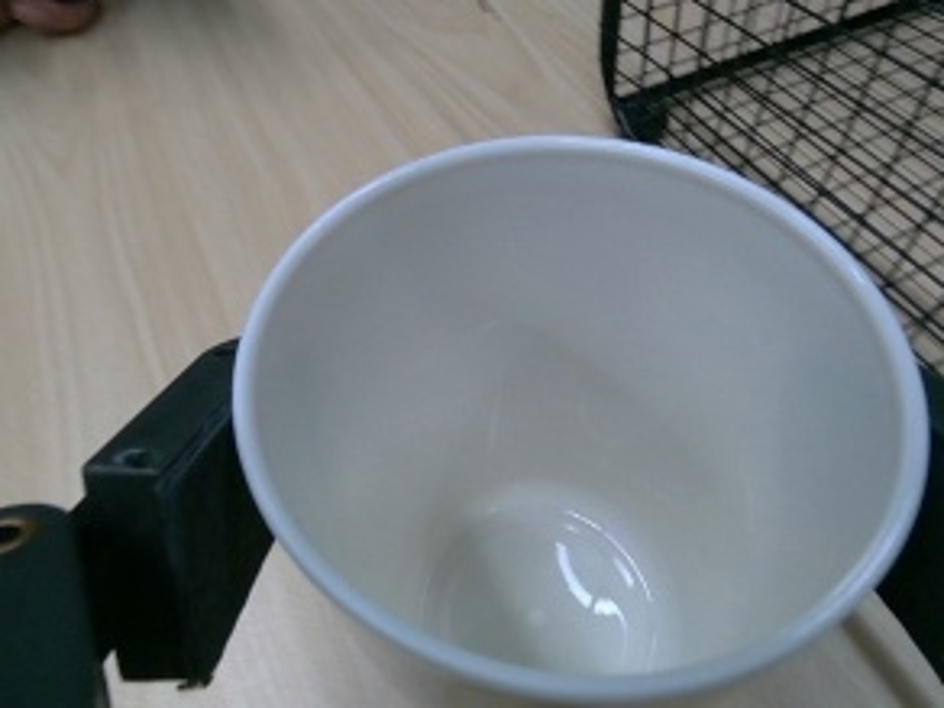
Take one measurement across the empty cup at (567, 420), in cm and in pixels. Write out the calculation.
Physical size ≈ 6.3 cm
Edges: (234, 420), (926, 420)
Size in pixels = 926 - 234 = 692 px
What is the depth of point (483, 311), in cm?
9.9
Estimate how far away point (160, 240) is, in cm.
24.3
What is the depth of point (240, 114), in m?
0.29
